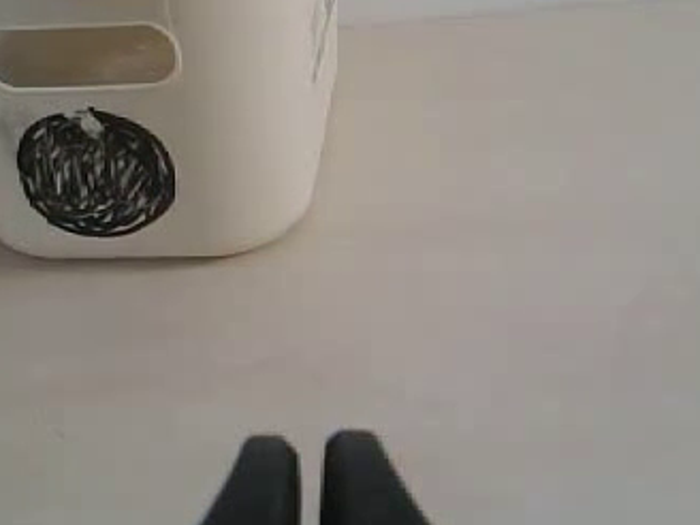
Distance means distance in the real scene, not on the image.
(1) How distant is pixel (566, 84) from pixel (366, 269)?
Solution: I get 19.8 centimetres.
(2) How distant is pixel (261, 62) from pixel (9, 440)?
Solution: I get 17.5 centimetres.
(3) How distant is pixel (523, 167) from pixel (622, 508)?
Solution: I get 21.5 centimetres.
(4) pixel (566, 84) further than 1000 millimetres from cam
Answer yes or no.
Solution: no
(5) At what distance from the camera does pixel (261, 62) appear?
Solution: 42.0 centimetres, roughly.
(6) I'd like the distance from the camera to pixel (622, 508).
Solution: It's roughly 34.6 centimetres from the lens.
